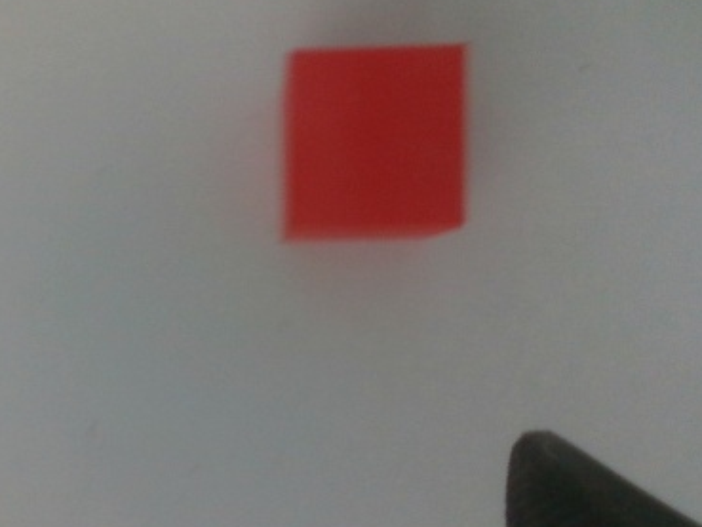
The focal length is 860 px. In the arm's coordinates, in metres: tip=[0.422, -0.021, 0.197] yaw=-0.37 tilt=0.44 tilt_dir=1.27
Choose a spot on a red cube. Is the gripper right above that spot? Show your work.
Red cube: at (373, 107)
Where the gripper would land: (263, 403)
Gap right in the picture ≈ 0.032 m
Gap up in the picture ≈ 0.082 m
Picture right, in the arm's axes = (cos(yaw), sin(yaw)) = (cos(-0.37), sin(-0.37)) = (0.932, -0.362)
Picture up, in the arm's axes = (-sin(yaw), cos(yaw)) = (0.362, 0.932)
Move = gap right × picture right + gap up × picture up = 0.032 × (0.932, -0.362) + 0.082 × (0.362, 0.932) = (0.060, 0.065) m
Goal = tip + move = (0.422, -0.021) + (0.060, 0.065) = (0.482, 0.044) m
Length of the move = √(0.060² + 0.065²) = 0.088 m
Lined up (within 0.02 m)? 0.088 ≥ 0.02, so no
